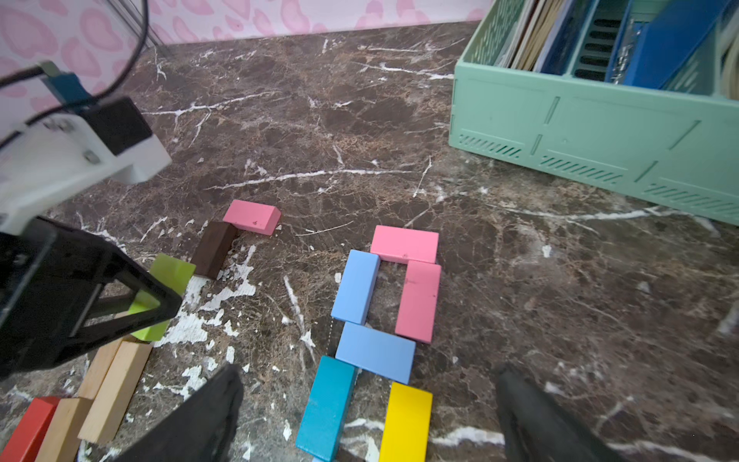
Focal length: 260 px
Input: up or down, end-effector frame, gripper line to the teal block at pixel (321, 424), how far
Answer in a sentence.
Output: The teal block at pixel (321, 424) is 4.6 inches down.
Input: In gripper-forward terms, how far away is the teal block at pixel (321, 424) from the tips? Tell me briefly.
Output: Estimated 2.0 inches.
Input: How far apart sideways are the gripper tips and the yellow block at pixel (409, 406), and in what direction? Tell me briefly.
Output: 1.2 inches to the right, approximately.
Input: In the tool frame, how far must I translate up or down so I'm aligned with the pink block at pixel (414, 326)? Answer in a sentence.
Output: The TCP, moving up or down in the tool frame to center on the pink block at pixel (414, 326), needs to go 2.7 inches down.
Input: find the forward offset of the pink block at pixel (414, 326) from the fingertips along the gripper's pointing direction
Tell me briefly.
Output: The pink block at pixel (414, 326): 3.7 inches.
